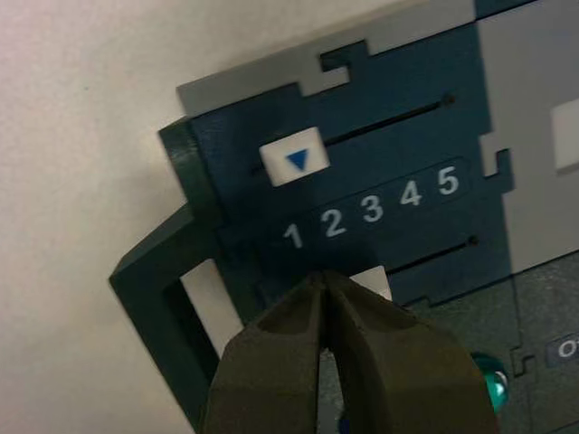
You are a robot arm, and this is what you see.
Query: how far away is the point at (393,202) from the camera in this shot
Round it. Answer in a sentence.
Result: Along the camera's viewing axis, the point at (393,202) is 6 in out.
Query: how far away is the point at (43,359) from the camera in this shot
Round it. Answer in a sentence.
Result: Along the camera's viewing axis, the point at (43,359) is 9 in out.
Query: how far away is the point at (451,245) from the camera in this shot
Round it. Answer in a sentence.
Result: Along the camera's viewing axis, the point at (451,245) is 6 in out.
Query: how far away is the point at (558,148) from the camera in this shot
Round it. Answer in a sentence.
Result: Along the camera's viewing axis, the point at (558,148) is 6 in out.
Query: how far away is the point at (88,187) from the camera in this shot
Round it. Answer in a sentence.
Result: Along the camera's viewing axis, the point at (88,187) is 8 in out.
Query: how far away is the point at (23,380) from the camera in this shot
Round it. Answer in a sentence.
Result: Along the camera's viewing axis, the point at (23,380) is 9 in out.
